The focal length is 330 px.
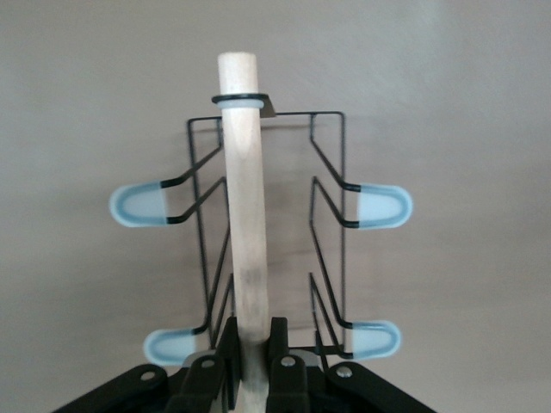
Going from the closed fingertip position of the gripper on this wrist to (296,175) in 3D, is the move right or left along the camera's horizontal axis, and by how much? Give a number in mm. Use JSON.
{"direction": "right", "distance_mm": 30}

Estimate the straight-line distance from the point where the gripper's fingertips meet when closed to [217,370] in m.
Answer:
0.05

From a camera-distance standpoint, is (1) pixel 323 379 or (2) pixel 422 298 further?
(2) pixel 422 298

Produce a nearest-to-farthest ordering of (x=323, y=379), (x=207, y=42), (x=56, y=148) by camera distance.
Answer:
(x=323, y=379), (x=207, y=42), (x=56, y=148)

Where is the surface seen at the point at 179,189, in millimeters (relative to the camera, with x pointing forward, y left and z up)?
(357, 106, 22)

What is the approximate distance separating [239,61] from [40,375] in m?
0.48

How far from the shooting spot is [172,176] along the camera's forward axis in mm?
353

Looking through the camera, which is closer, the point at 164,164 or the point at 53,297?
the point at 164,164

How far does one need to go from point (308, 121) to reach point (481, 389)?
0.41 meters

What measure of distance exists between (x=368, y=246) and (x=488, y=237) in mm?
139

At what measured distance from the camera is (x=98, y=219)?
363 millimetres

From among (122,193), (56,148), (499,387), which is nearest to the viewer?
(122,193)

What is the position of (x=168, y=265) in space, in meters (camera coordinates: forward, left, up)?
(0.377, 0.124, -0.063)

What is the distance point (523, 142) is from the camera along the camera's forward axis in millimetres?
352

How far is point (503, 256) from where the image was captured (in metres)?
0.38

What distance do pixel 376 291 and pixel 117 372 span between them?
0.33 m

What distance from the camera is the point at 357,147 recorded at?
350 millimetres

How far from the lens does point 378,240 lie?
0.38 meters

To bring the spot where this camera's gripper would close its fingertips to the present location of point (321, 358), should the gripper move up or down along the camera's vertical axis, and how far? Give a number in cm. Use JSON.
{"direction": "down", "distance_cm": 8.0}

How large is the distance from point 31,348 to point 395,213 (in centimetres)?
46.1

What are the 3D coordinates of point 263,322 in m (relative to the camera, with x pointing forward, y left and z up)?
(0.131, 0.006, -0.044)

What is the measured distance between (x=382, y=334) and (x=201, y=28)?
1.018 ft

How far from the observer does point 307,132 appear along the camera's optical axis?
1.133 ft

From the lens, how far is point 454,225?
37.3 cm

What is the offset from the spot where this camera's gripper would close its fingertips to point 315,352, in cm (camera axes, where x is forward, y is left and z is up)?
(17.1, -4.8, -8.1)

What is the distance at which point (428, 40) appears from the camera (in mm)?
327

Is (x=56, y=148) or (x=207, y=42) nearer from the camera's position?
(x=207, y=42)
